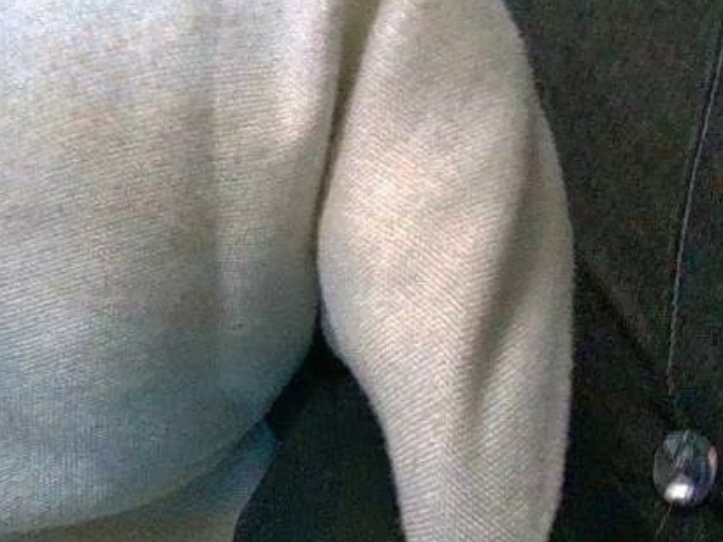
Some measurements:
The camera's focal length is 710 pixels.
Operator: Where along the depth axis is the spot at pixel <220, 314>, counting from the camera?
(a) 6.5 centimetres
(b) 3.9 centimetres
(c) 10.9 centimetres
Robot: a
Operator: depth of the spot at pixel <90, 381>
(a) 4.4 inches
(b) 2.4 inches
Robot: b
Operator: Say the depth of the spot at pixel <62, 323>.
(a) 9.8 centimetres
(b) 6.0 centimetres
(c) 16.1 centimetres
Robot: b
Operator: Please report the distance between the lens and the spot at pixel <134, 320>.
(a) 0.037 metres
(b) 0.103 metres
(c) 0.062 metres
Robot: c
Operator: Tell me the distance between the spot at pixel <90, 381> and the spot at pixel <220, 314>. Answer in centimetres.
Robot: 1.3 centimetres
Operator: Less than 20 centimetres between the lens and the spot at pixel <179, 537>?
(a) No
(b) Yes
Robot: b
